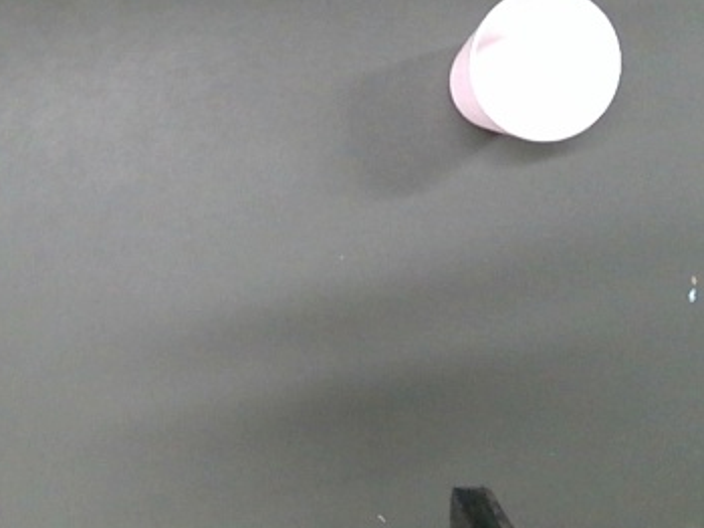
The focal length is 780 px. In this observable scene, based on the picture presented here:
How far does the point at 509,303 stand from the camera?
491 mm

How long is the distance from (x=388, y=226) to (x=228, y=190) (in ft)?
0.321

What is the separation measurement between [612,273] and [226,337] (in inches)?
9.45

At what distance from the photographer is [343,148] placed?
1.527 feet

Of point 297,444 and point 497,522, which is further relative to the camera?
point 297,444

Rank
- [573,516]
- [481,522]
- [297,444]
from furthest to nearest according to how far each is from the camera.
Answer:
[573,516], [297,444], [481,522]

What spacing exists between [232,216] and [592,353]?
238 mm

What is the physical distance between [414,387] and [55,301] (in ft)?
0.733

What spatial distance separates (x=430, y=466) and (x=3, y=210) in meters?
0.302

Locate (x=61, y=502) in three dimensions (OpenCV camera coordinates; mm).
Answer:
(-177, 146, 464)

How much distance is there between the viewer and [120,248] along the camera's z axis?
17.80 inches

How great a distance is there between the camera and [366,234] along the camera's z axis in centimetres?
47.3

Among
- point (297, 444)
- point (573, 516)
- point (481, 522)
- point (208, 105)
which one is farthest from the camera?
point (573, 516)

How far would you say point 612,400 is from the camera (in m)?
0.508

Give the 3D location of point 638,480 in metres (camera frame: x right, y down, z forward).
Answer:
(0.180, 0.137, 0.517)

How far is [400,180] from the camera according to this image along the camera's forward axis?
18.61 inches

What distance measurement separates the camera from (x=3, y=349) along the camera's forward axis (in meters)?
0.448

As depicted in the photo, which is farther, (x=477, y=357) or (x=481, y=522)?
(x=477, y=357)

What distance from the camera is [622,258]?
499 mm

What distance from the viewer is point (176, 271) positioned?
0.459 metres

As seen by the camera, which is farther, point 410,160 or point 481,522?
point 410,160

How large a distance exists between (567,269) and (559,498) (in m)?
0.146

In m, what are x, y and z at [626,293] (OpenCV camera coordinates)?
(0.168, 0.018, 0.502)
